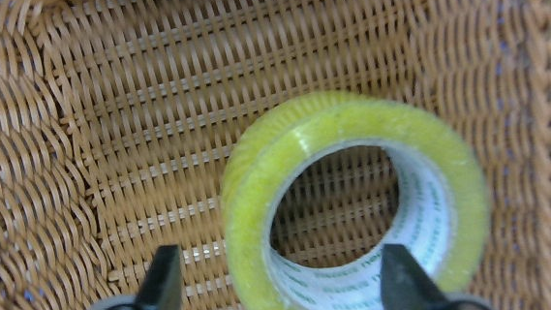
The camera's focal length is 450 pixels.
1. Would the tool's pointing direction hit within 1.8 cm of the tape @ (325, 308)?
no
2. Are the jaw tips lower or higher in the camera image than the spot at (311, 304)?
higher
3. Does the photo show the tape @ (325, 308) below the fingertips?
yes
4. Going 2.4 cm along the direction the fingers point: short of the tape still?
yes
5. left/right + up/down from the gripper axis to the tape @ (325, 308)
right 2.2 cm, down 3.7 cm
